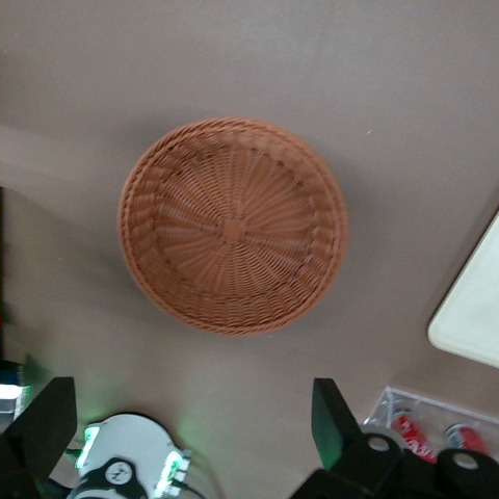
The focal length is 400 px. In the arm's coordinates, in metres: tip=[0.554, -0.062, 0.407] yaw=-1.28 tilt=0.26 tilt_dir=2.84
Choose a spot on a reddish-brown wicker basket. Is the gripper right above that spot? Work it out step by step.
Reddish-brown wicker basket: pixel (235, 229)
Where the gripper would land: (259, 183)
Offset right in the picture ≈ -0.032 m
Offset up in the picture ≈ -0.065 m
Picture right, in the arm's axes = (cos(yaw), sin(yaw)) = (cos(-1.28), sin(-1.28)) = (0.287, -0.958)
Picture up, in the arm's axes = (-sin(yaw), cos(yaw)) = (0.958, 0.287)
Move = offset right × picture right + offset up × picture up = -0.032 × (0.287, -0.958) + (-0.065) × (0.958, 0.287) = (-0.071, 0.012) m
New position = tip + move = (0.554, -0.062) + (-0.071, 0.012) = (0.483, -0.050) m
Length of the move = √((-0.071)² + 0.012²) = 0.072 m
Lined up (within 0.02 m)? 0.072 ≥ 0.02, so no
